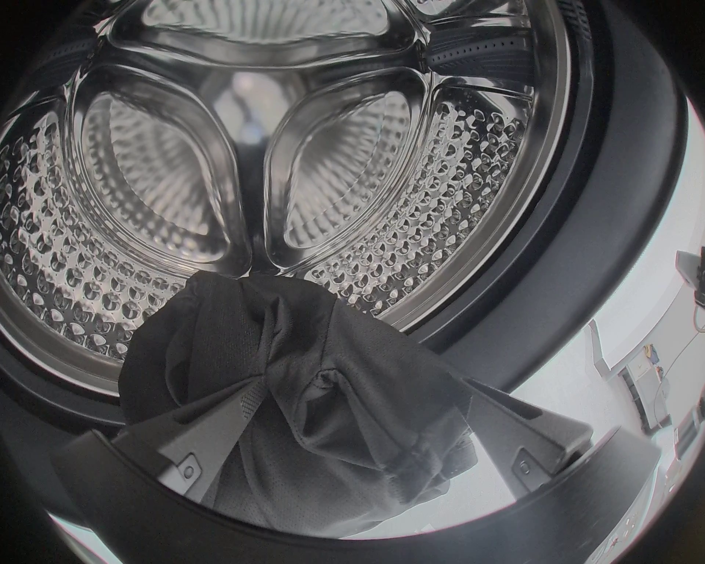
Prompt: At what distance from the camera does point column 203, row 196 appear?
Response: ~180 mm.

Prompt: How far back from the lens is point column 325, row 122?
Response: ~182 mm.

Prompt: Determine the distance from point column 332, row 136 to point column 203, row 196.
Response: ~175 mm.

